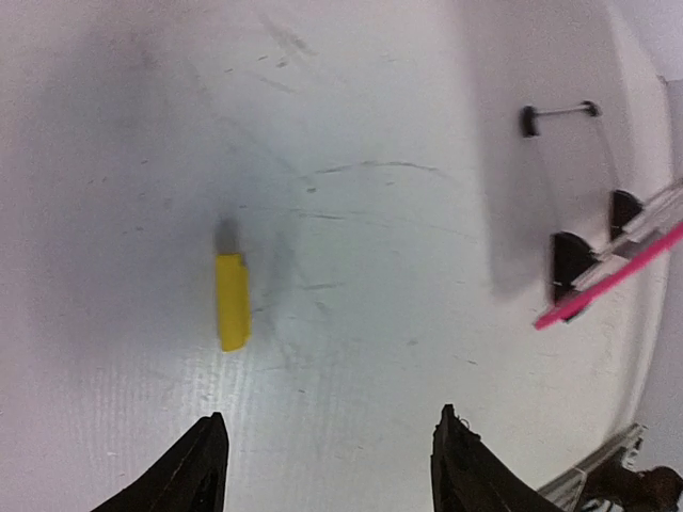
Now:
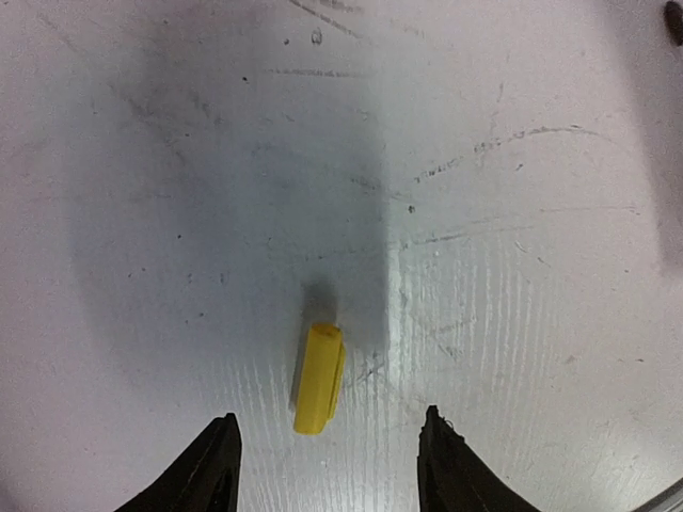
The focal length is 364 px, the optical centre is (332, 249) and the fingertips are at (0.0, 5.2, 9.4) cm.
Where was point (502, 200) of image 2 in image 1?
[374, 202]
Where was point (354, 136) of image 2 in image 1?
[287, 131]
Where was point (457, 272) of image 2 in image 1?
[334, 244]
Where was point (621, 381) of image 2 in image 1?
[455, 376]
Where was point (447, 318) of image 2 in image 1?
[322, 278]
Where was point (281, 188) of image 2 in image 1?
[228, 149]
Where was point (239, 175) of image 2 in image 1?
[203, 131]
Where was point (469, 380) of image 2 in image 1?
[332, 337]
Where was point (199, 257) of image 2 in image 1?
[153, 182]
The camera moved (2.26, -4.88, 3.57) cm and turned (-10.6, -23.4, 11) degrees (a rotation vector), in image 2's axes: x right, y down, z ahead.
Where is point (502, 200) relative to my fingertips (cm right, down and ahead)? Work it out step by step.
In image 1: (374, 202)
Lens distortion: noticeable, but triangulation still works here
Corrected for the turn = (374, 202) rotated by (10.6, 23.4, -11) degrees = (528, 93)
Parallax in y = 93 - 200 = -107 px
Pixels from centre = 93 - 249 = -156 px
Depth = (focal length * move down - pixels from centre * move ahead) / parallax = (364 * (-4.88) - (-156) * 3.57) / (-107) = (-1776.32 - (-556.92)) / (-107) = -1219.4 / (-107) = 11.4 cm
Right of the camera: about 5.8 cm
Down from the camera: about -1.7 cm
Offset = (right, down, depth) - fingertips = (5.8, -1.7, 11.4) - (0.0, 5.2, 9.4) = (5.8, -6.9, 2.0) cm
Would closing now pinch that exact spot? no
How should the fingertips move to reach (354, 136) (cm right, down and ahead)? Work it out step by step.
In image 1: (287, 131)
Lens distortion: small
Corrected for the turn = (287, 131) rotated by (10.6, 23.4, -11) degrees = (409, 44)
Parallax in y = 44 - 136 = -92 px
Pixels from centre = 44 - 249 = -205 px
Depth = (focal length * move down - pixels from centre * move ahead) / parallax = (364 * (-4.88) - (-205) * 3.57) / (-92) = (-1776.32 - (-731.85)) / (-92) = -1044.47 / (-92) = 11.4 cm
Right of the camera: about 0.7 cm
Down from the camera: about -3.7 cm
Offset = (right, down, depth) - fingertips = (0.7, -3.7, 11.4) - (0.0, 5.2, 9.4) = (0.7, -8.9, 2.0) cm
Would closing now pinch that exact spot? no
